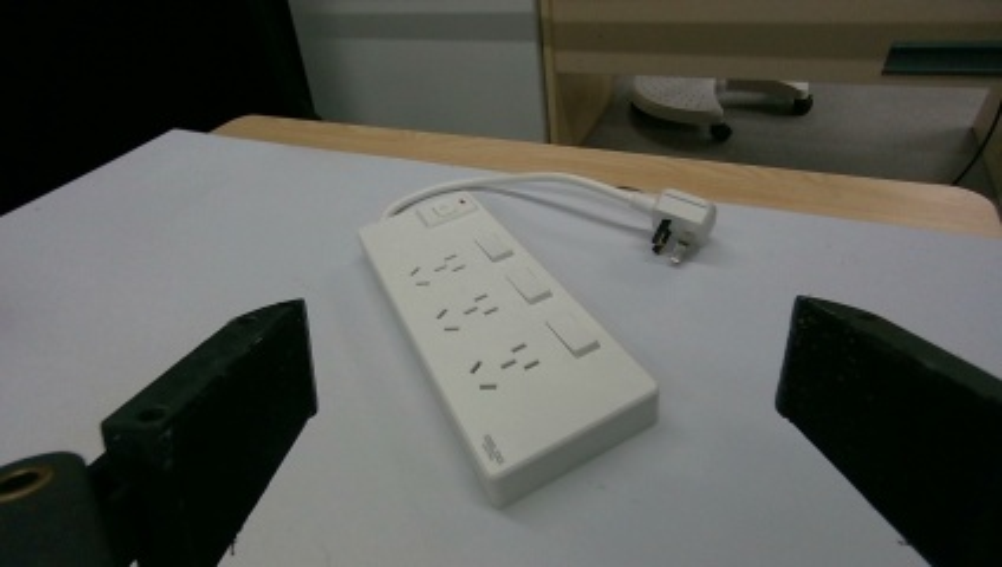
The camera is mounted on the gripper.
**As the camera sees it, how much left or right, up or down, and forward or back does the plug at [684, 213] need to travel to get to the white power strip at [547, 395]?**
left: 0.090 meters, then down: 0.092 meters, then back: 0.080 meters

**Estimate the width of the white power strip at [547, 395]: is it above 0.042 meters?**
yes

